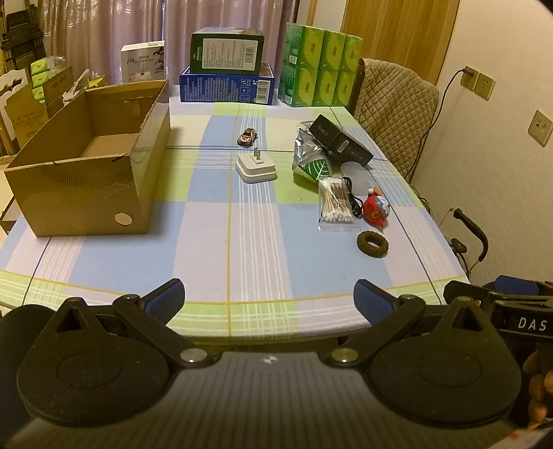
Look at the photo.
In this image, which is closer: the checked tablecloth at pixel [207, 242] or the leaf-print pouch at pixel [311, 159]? the checked tablecloth
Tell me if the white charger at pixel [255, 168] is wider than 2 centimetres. yep
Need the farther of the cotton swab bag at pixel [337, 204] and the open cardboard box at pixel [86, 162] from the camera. the cotton swab bag
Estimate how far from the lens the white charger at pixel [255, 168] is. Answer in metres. 0.440 metres
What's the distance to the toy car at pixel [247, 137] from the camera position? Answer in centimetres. 53.9 centimetres
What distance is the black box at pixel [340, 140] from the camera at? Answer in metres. 0.457 metres
